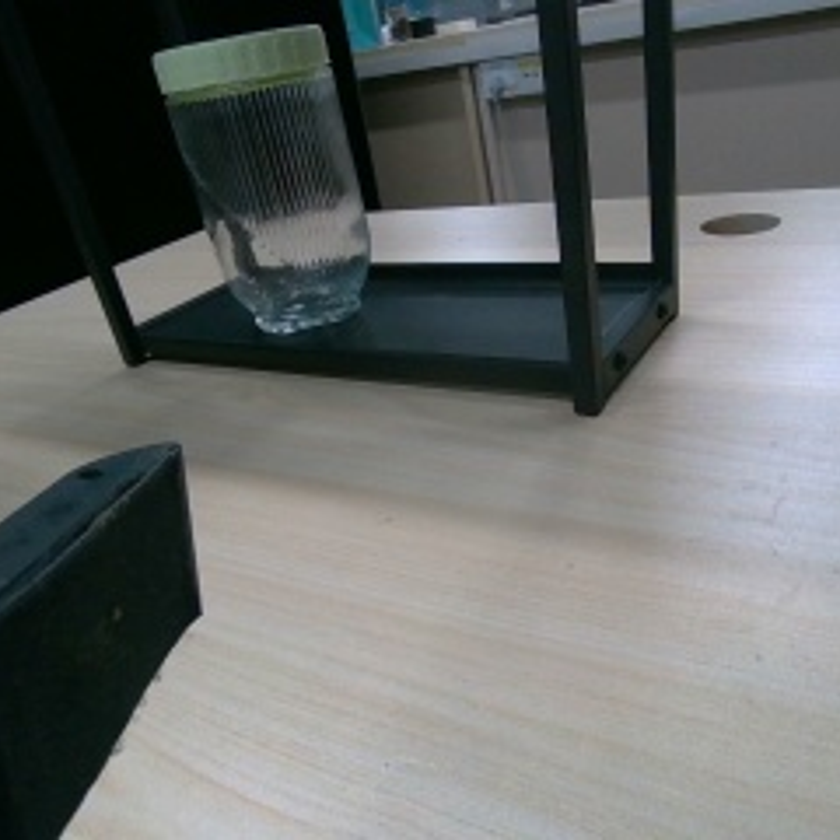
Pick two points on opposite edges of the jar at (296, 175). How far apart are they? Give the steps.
True size ≈ 7.3 cm
Endpoints: (202, 198), (352, 162)
Size in the image = √((352 − 202)² + (198 − 162)²) = 154 px
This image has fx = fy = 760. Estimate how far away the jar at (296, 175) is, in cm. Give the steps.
Distance from the camera = focal length × true size ÷ size in the image = 760 × 7.3 ÷ 154 = 36.0 cm
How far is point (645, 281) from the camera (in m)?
0.368
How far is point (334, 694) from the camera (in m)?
0.194
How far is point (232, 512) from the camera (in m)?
0.281
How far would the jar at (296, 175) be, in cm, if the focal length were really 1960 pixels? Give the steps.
Distance from the camera = focal length × true size ÷ size in the image = 1960 × 7.3 ÷ 154 = 92.9 cm
